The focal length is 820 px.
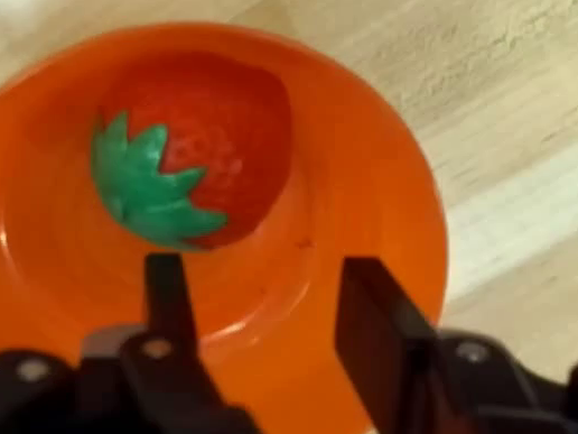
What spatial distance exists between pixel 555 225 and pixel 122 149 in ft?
0.421

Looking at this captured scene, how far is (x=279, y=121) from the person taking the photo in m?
0.194

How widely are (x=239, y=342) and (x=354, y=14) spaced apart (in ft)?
0.298

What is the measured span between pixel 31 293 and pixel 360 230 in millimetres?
87

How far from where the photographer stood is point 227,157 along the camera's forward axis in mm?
188

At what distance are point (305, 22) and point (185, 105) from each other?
4.3cm

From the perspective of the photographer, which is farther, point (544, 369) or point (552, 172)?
point (544, 369)

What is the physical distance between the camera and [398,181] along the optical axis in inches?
7.87

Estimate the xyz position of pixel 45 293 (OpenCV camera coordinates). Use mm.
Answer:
(-65, 21, 213)

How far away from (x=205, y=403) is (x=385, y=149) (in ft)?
0.341

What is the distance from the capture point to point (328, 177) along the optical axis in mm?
212

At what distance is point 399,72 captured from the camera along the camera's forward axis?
22.0 centimetres

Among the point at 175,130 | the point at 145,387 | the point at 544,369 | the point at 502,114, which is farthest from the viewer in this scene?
the point at 544,369

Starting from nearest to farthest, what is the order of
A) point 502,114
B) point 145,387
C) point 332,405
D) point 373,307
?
point 145,387 → point 373,307 → point 332,405 → point 502,114

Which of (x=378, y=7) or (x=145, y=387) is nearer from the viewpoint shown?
(x=145, y=387)

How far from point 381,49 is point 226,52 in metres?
0.045

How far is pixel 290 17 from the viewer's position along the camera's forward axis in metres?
0.208

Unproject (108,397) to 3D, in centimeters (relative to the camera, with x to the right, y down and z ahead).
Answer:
(-2.6, 2.6, 11.6)

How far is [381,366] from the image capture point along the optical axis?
0.157m

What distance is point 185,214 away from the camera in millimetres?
190

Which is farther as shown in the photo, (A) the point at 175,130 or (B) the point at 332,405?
(B) the point at 332,405

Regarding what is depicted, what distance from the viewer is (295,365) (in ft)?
0.717

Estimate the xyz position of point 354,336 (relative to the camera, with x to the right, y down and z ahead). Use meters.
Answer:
(0.013, 0.024, 0.171)
